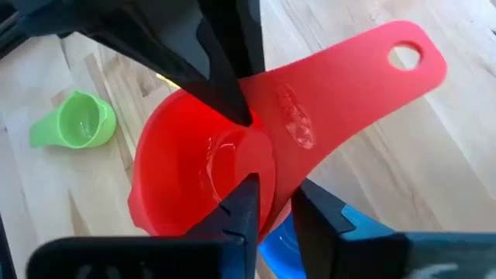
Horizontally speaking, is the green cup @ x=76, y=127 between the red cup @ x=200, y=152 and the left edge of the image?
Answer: Yes
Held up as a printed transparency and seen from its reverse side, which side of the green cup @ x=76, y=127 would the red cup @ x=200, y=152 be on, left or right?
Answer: Left
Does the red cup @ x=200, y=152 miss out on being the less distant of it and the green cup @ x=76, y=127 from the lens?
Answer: No
